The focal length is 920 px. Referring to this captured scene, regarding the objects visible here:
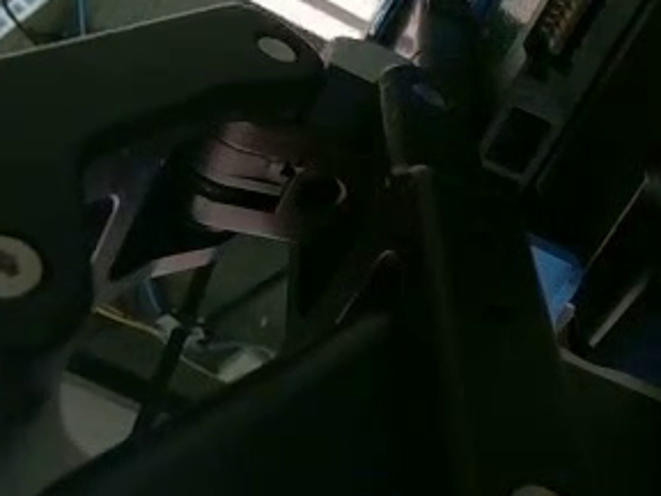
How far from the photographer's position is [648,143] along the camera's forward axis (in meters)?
0.12

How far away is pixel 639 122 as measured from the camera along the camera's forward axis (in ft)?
0.37

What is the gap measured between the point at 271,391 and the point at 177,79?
0.04 m

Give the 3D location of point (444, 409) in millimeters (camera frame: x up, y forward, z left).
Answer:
(-13, 73, -9)

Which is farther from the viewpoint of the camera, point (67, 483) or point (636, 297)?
point (636, 297)

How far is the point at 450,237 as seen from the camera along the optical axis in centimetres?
8.9

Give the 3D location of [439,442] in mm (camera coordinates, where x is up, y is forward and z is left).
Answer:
(-15, 71, -8)

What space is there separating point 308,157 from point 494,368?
43 millimetres

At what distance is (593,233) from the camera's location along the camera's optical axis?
12.2 cm

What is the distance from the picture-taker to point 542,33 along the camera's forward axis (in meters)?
0.12

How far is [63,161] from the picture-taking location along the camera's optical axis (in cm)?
8.4

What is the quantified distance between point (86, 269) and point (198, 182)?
3.4 centimetres

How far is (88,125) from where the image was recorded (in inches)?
3.50

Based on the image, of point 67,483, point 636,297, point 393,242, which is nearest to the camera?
point 67,483

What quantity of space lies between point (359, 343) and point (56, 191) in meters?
0.03

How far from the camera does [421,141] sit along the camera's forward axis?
0.10 m

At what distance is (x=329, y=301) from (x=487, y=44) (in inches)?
2.09

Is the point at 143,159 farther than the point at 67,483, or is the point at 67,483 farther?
the point at 143,159

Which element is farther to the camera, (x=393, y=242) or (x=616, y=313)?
(x=616, y=313)

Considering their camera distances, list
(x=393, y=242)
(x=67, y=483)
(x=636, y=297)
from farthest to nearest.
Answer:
(x=636, y=297) > (x=393, y=242) > (x=67, y=483)

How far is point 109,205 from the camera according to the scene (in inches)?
3.81

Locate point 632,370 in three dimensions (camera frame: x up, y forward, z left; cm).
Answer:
(-1.5, 11.1, -3.7)
